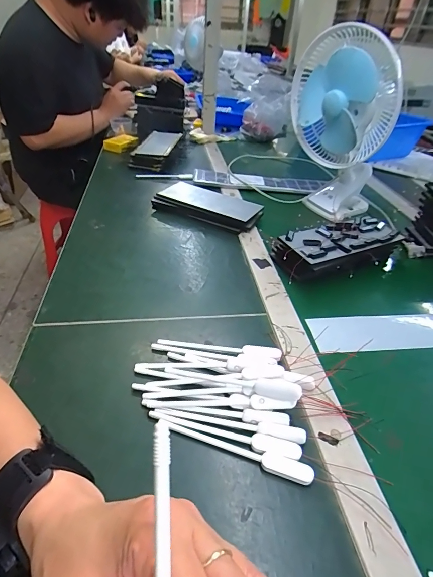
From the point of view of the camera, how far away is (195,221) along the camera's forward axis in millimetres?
646

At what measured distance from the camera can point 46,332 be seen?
411mm

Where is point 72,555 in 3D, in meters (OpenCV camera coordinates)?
(-0.066, 0.122, 0.155)

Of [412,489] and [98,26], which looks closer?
[412,489]

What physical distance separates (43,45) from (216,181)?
0.726 meters

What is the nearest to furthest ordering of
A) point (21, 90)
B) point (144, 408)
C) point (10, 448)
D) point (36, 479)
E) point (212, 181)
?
1. point (36, 479)
2. point (10, 448)
3. point (144, 408)
4. point (212, 181)
5. point (21, 90)

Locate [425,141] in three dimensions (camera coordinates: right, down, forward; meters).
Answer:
(0.736, -0.517, 1.196)

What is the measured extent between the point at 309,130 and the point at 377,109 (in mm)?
138

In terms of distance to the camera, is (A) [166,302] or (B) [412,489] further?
(A) [166,302]

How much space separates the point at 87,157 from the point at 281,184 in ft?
2.436

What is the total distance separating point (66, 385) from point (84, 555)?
0.727ft

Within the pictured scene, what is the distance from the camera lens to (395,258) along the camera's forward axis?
59.5 centimetres

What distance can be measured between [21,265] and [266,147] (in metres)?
1.267

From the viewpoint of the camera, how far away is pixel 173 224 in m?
0.640

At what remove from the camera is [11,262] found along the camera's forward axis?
1645mm

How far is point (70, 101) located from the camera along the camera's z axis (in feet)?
3.448

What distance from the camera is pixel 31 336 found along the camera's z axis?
40.7 centimetres

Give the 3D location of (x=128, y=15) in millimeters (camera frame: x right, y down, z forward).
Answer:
(-276, -856, 1065)

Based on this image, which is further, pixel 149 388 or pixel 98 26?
pixel 98 26

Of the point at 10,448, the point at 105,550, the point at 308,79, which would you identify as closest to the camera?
the point at 105,550

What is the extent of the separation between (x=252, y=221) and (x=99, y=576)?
1.804 ft

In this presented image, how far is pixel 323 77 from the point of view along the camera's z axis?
0.612 m

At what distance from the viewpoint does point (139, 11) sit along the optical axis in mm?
1053
